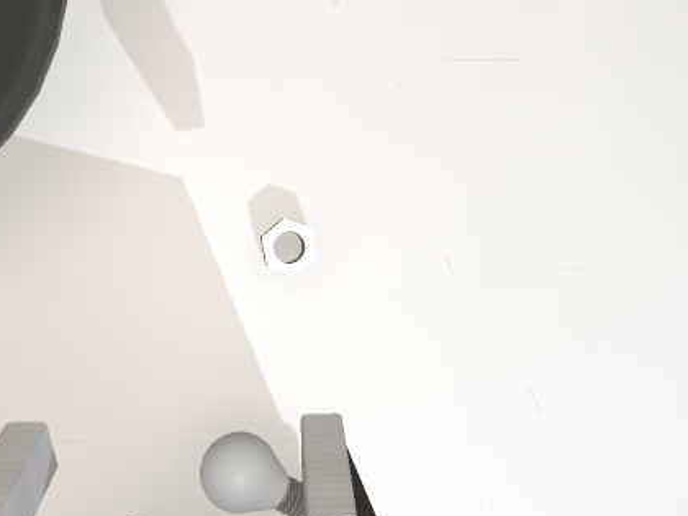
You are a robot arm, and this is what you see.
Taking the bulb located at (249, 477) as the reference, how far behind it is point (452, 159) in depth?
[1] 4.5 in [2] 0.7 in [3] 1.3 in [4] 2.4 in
[3]
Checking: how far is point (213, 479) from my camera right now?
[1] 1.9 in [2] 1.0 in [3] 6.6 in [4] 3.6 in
[3]
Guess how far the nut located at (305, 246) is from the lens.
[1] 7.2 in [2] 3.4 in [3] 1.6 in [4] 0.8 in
[1]
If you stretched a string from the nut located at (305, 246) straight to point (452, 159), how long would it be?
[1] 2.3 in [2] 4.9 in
[1]
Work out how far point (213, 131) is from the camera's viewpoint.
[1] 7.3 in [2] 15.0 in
[1]
